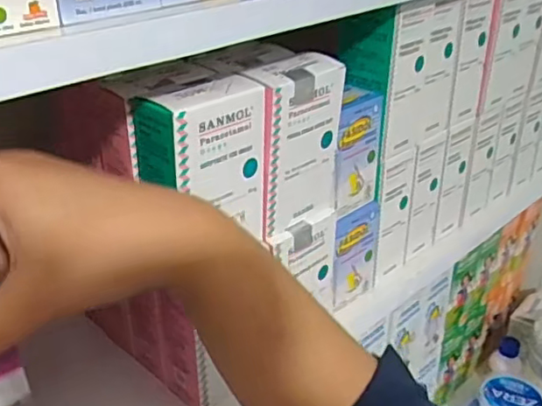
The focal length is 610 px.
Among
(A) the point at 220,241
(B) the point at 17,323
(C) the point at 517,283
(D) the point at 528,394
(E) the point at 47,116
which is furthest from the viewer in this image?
(C) the point at 517,283

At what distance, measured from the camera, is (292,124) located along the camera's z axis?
0.361 m

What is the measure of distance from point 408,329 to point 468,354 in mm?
197

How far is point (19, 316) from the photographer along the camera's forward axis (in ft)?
0.708

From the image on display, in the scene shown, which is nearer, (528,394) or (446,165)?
(446,165)

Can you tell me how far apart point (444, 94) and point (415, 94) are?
0.054 metres

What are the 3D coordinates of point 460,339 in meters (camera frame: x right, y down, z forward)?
(0.212, 0.153, 0.695)

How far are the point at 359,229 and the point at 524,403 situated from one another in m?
0.322

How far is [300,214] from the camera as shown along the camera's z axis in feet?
1.327

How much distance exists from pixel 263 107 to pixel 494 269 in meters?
0.473

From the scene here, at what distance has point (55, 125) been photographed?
1.419 ft

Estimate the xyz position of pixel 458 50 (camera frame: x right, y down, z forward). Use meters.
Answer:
(0.150, -0.123, 0.496)

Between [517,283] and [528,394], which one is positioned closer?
[528,394]

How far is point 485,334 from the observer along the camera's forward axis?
0.760m

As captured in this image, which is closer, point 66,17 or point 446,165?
point 66,17

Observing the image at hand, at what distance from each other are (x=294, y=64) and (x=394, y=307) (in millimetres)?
271

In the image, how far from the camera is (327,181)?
412mm

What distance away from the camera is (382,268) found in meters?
0.512

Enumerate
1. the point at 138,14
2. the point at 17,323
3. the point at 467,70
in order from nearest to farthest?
1. the point at 17,323
2. the point at 138,14
3. the point at 467,70

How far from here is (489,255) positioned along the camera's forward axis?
68.5cm

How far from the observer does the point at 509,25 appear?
20.99 inches

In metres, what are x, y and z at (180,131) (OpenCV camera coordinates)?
(-0.045, -0.036, 0.305)

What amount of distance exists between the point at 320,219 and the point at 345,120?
6.8 cm
